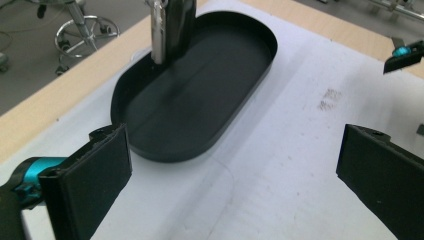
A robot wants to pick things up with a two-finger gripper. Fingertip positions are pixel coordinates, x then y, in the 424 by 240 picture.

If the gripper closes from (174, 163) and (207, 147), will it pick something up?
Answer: No

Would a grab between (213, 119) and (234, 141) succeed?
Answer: Yes

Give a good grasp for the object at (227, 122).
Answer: [[216, 120], [232, 139]]

